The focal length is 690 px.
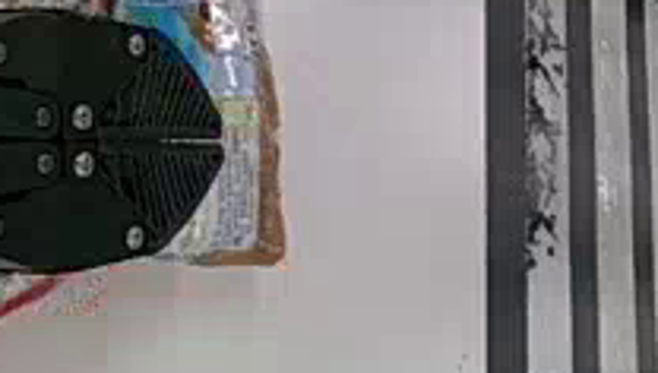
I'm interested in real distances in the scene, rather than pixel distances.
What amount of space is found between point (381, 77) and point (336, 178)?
0.259ft

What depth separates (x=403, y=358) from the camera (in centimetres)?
43.8

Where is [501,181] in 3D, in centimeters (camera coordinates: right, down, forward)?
(56.4, -1.5, 218.9)

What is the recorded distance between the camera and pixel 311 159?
1.251 feet

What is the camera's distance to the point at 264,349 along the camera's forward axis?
35.1cm

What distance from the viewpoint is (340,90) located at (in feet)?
1.319

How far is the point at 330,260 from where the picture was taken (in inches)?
15.34

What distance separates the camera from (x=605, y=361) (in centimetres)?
288.6

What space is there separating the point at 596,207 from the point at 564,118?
49.0 centimetres

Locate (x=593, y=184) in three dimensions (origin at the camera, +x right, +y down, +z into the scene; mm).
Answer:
(1144, -4, 2853)

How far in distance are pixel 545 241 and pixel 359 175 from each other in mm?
2180

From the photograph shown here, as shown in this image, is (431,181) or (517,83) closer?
(431,181)

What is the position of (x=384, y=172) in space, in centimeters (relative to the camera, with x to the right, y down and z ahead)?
(3.6, -0.9, 43.1)

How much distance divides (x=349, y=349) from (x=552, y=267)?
87.65 inches

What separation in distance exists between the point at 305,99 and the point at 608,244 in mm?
2924

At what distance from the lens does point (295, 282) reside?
369 mm

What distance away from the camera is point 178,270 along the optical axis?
1.034 ft

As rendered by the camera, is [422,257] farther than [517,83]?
No

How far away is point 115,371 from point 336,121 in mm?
178

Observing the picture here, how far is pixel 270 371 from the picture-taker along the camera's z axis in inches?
13.88
